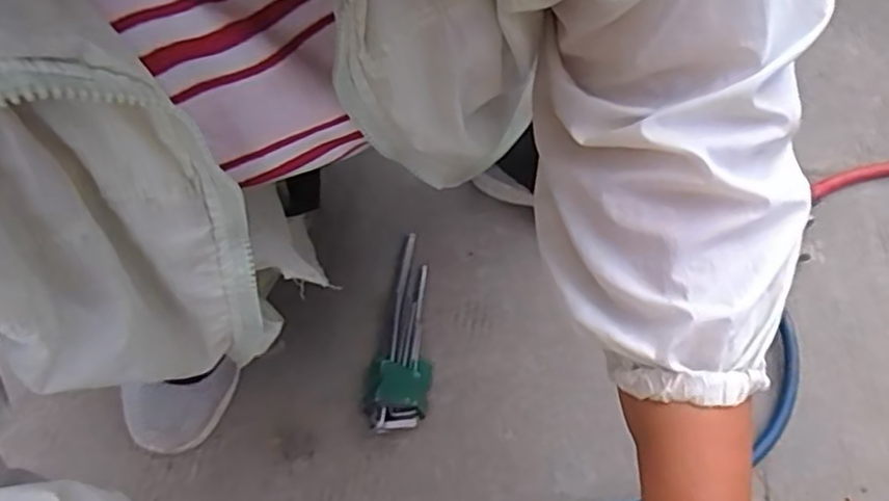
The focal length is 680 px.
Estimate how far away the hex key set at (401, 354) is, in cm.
62.1
